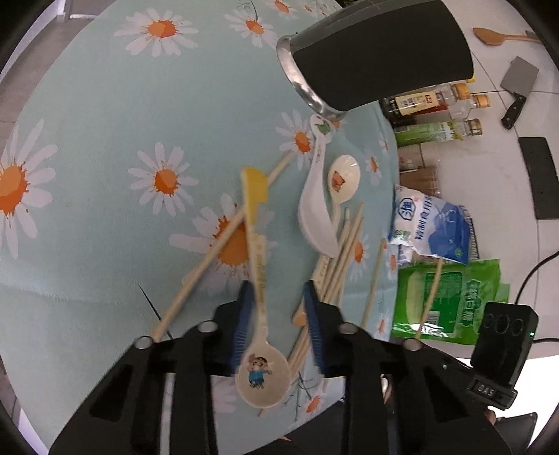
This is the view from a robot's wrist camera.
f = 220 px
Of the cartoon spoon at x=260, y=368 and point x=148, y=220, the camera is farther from the cartoon spoon at x=260, y=368.
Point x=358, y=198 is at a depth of 0.235 meters.
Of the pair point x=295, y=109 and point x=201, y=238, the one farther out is point x=295, y=109.
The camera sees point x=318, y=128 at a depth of 0.179 meters.
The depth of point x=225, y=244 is 0.119 meters.
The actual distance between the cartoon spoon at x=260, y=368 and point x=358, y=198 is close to 0.199 meters.
